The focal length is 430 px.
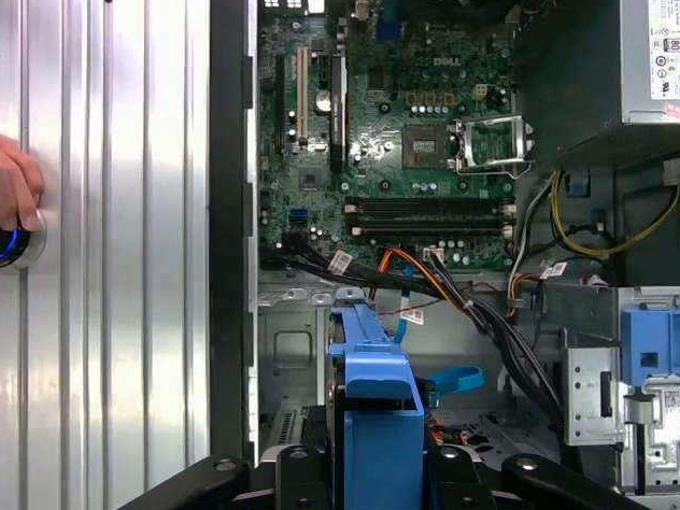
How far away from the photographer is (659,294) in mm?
260

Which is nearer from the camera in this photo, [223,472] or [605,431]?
[223,472]

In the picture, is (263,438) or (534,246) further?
(534,246)

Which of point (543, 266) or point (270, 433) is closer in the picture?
point (270, 433)

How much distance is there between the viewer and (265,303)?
26.2 centimetres

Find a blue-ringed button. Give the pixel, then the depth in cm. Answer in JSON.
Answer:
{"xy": [13, 245], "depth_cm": 38.5}

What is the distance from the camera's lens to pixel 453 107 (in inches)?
16.26

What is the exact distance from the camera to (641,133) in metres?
0.293

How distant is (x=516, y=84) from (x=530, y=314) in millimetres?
226

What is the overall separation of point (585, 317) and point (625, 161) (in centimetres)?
16.0

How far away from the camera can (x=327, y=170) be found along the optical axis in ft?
1.334

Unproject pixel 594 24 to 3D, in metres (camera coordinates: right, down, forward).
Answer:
(0.180, -0.163, 0.301)

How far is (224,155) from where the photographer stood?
246 millimetres

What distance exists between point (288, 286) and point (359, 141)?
0.155 meters

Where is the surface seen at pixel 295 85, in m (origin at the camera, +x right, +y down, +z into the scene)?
(-0.042, -0.160, 0.405)

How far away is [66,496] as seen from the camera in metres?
0.405

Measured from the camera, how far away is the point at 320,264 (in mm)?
343

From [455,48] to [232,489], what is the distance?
0.429m
